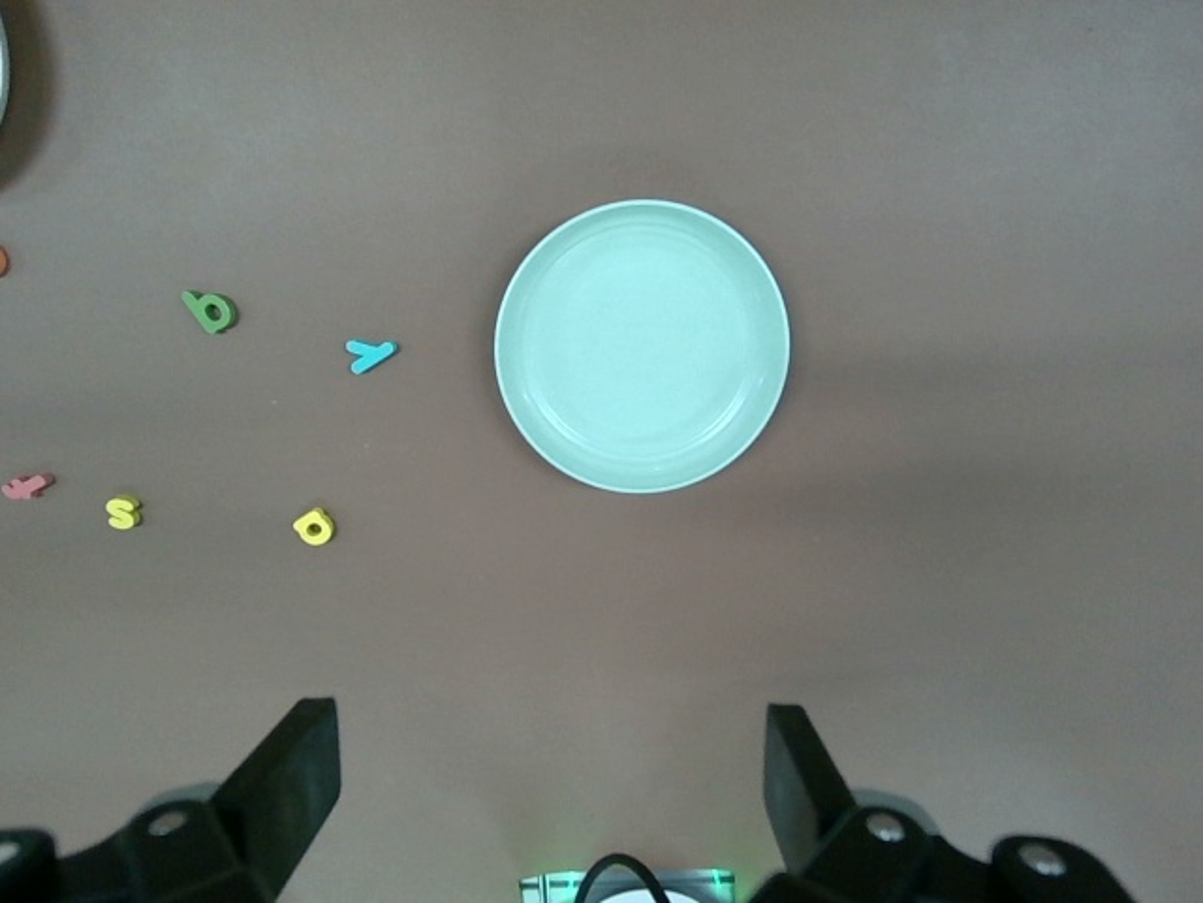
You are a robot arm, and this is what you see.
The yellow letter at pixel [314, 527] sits 55.5 centimetres from the camera.
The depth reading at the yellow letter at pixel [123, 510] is 54.1 centimetres.
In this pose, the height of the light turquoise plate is 2.0 centimetres.
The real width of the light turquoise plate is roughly 19.7 centimetres.
